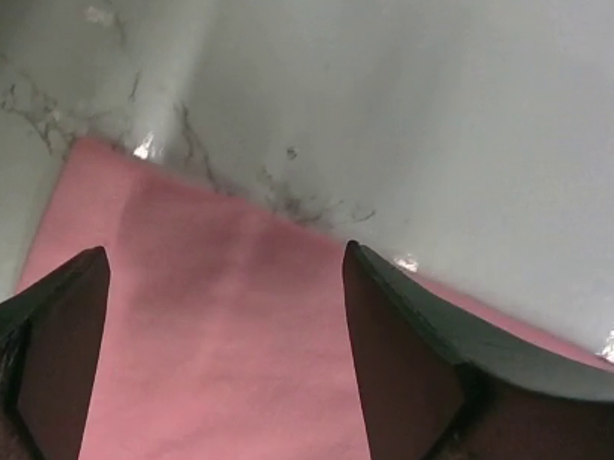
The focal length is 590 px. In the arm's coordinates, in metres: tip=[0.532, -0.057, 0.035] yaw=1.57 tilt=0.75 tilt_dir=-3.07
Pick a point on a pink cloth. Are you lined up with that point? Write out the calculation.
Pink cloth: pixel (226, 430)
Spot straight below the gripper: (228, 247)
Error right in the picture ≈ -0.002 m
Error up in the picture ≈ -0.057 m
Picture right, in the arm's axes = (cos(yaw), sin(yaw)) = (cos(1.57), sin(1.57)) = (0.001, 1.000)
Picture up, in the arm's axes = (-sin(yaw), cos(yaw)) = (-1.000, 0.001)
Move = error right · picture right + error up · picture up = -0.002 · (0.001, 1.000) + (-0.057) · (-1.000, 0.001) = (0.057, -0.002) m
Target = tip + move = (0.532, -0.057) + (0.057, -0.002) = (0.589, -0.059) m
Distance to move = √(0.057² + (-0.002)²) = 0.057 m
Lined up (within 0.02 m)? 0.057 ≥ 0.02, so no
